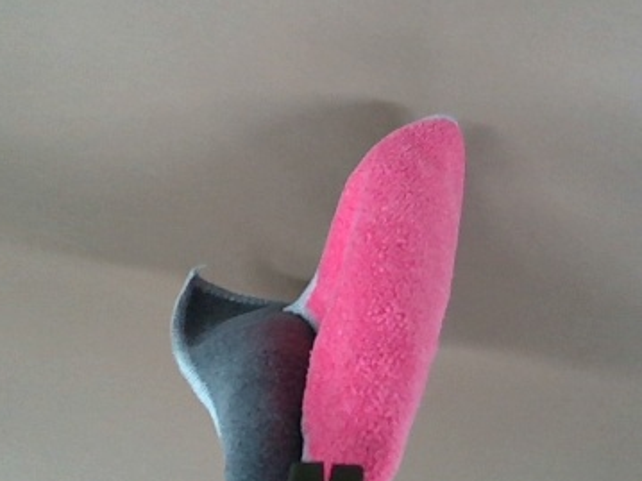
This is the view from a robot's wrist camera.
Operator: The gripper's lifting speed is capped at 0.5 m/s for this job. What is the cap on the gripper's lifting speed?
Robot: The lifting speed is capped at 0.5 m/s.
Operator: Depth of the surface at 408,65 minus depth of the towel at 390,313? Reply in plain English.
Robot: It's 171mm farther away.
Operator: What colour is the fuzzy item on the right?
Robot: The fuzzy item on the right is bright pink.
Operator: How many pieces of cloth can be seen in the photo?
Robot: Two pieces
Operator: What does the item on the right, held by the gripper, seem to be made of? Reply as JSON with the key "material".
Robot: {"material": "fabric"}
